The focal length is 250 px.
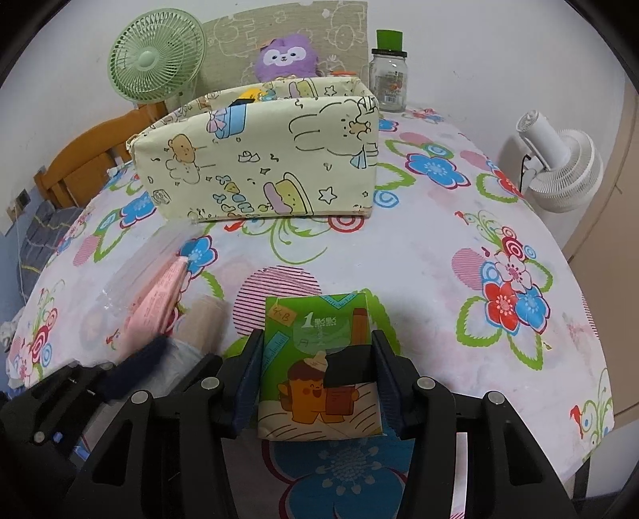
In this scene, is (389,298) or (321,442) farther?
(389,298)

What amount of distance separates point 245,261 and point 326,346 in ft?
0.326

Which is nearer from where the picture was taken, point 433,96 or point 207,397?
point 207,397

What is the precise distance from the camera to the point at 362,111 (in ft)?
0.406

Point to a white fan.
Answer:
(559, 160)

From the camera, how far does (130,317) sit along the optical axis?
0.452 ft

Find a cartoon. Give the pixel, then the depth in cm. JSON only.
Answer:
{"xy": [318, 355], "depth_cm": 10.2}

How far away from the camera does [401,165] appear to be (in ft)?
0.823

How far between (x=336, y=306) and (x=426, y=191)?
0.562 ft

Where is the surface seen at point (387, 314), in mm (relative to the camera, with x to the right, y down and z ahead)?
(42, 25, 141)

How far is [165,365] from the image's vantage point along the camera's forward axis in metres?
0.110

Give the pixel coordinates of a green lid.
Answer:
[389,40]

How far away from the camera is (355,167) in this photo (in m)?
0.156

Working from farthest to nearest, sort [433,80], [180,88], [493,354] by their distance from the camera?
[433,80], [180,88], [493,354]

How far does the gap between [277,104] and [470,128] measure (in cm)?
67.3

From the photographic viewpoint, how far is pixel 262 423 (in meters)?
0.086

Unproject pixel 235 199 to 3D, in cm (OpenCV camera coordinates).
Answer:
(-6.4, -5.9, 18.0)

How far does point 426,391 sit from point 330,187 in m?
0.146

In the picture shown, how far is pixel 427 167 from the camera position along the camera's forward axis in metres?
0.250

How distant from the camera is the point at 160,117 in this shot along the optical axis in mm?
481
